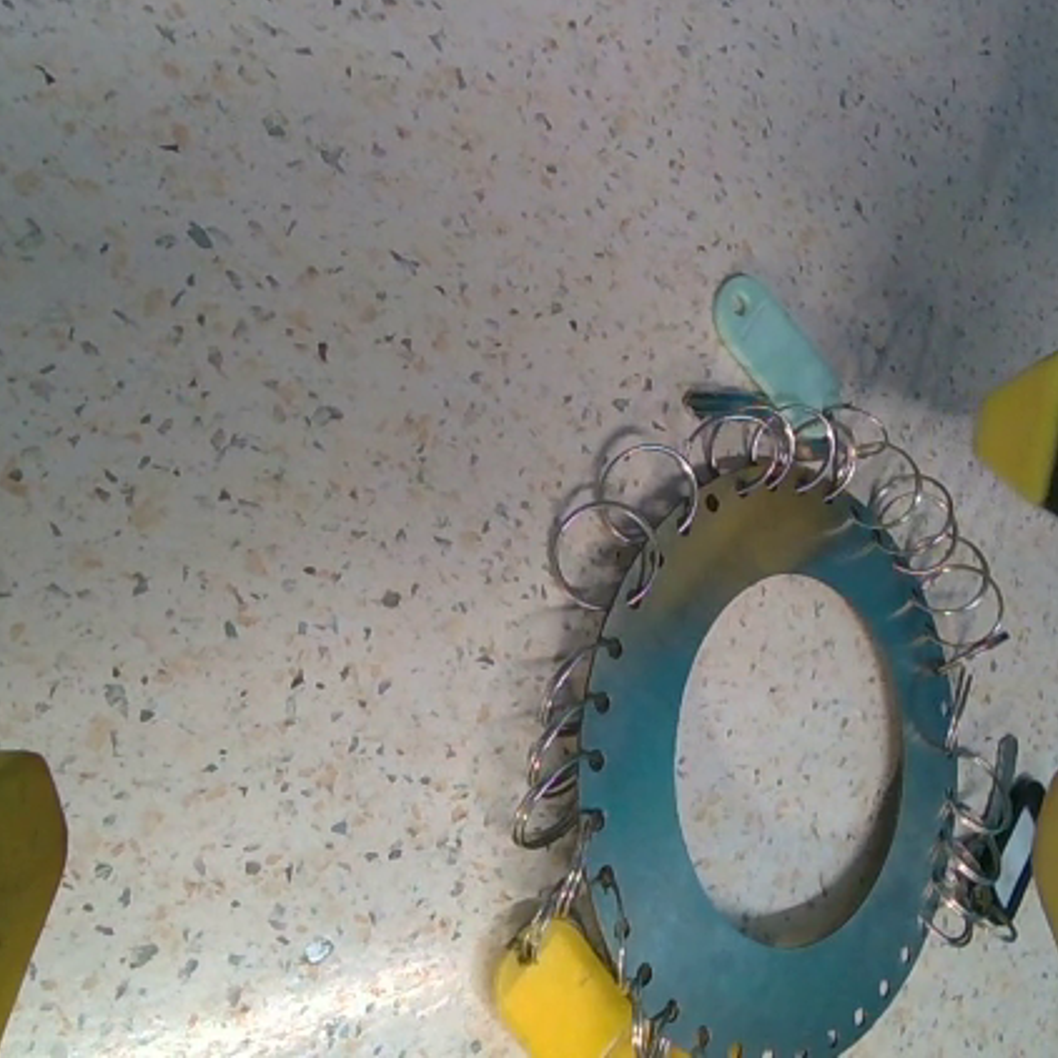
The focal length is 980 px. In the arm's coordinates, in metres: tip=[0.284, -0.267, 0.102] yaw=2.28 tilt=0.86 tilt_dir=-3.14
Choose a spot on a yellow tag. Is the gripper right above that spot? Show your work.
Yellow tag: at (562, 996)
Spot straight below the gripper: (228, 718)
Error right in the image ≈ 0.067 m
Error up in the image ≈ -0.057 m
Image right, in the arm's axes = (cos(yaw), sin(yaw)) = (cos(2.28), sin(2.28)) = (-0.651, 0.759)
Image up, in the arm's axes = (-sin(yaw), cos(yaw)) = (-0.759, -0.651)
Move = error right × image right + error up × image up = 0.067 × (-0.651, 0.759) + (-0.057) × (-0.759, -0.651) = (0.000, 0.088) m
New position = tip + move = (0.284, -0.267) + (0.000, 0.088) = (0.284, -0.179) m
Length of the move = √(0.000² + 0.088²) = 0.088 m
Lined up (within 0.02 m)? 0.088 ≥ 0.02, so no
